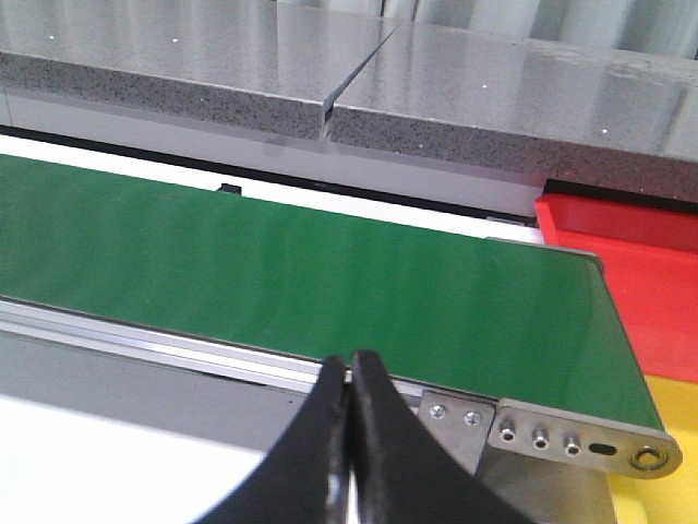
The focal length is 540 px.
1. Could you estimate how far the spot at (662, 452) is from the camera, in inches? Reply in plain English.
The spot at (662, 452) is at a depth of 9.3 inches.
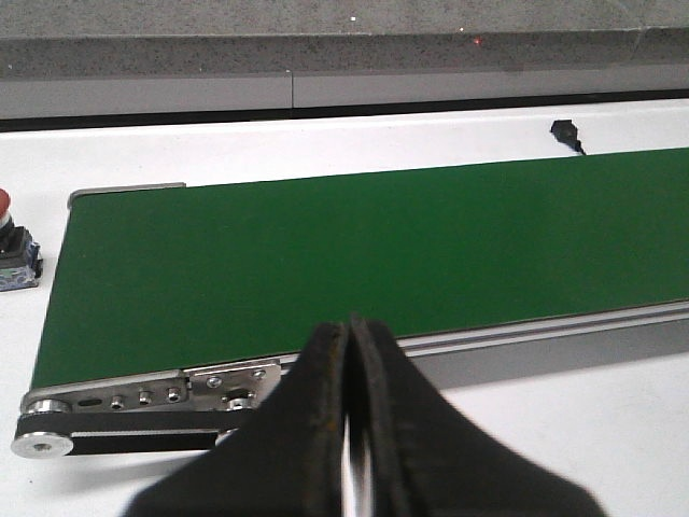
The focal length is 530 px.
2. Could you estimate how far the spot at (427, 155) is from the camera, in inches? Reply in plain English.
The spot at (427, 155) is at a depth of 21.6 inches.
